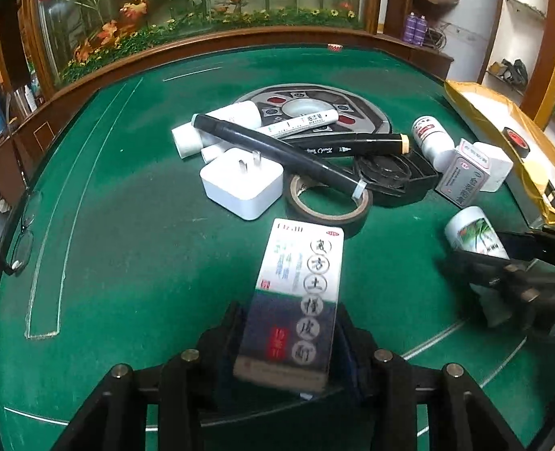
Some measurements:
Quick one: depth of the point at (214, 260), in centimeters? 14.2 cm
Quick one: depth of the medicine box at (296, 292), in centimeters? 8.8 cm
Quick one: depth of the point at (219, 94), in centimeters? 30.0 cm
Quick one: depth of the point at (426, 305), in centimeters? 12.0 cm
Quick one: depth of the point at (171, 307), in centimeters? 12.4 cm
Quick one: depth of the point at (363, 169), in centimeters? 15.4 cm
